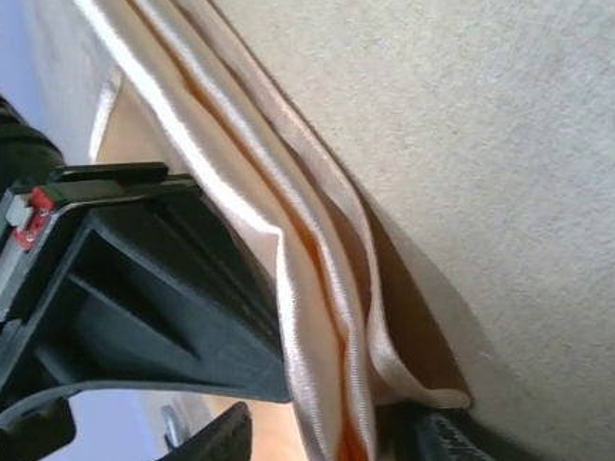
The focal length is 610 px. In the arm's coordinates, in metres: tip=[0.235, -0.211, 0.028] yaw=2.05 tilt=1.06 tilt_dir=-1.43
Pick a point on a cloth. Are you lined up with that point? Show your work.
Cloth: at (204, 117)
Going straight down, the gripper lands at: (400, 393)
Offset right in the picture: about -0.066 m
Offset up in the picture: about 0.058 m
Picture right, in the arm's axes = (cos(yaw), sin(yaw)) = (cos(2.05), sin(2.05)) = (-0.461, 0.887)
Picture up, in the arm's axes = (-sin(yaw), cos(yaw)) = (-0.887, -0.461)
Move = offset right * picture right + offset up * picture up = -0.066 * (-0.461, 0.887) + 0.058 * (-0.887, -0.461) = (-0.021, -0.085) m
New position = tip + move = (0.235, -0.211) + (-0.021, -0.085) = (0.214, -0.296) m
Length of the move = sqrt((-0.021)^2 + (-0.085)^2) = 0.088 m
Lined up (within 0.02 m)? 0.088 >= 0.02, so no
